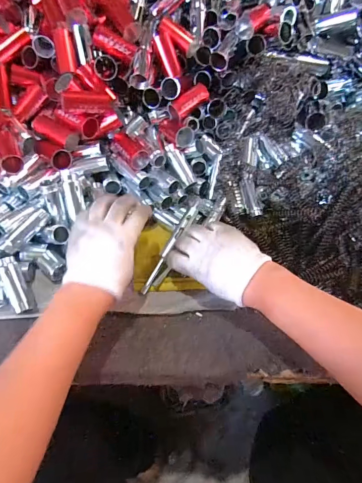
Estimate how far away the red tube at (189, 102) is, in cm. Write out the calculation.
Endpoints: (170, 116), (206, 88)
Physical size ≈ 7.0 cm
Size in pixels = sqrt((206 - 170)^2 + (116 - 88)^2) = 46 px
Focal length ≈ 320 px
Depth = focal length * physical size / size in pixels = 320 * 7.0 / 46 = 48.7 cm
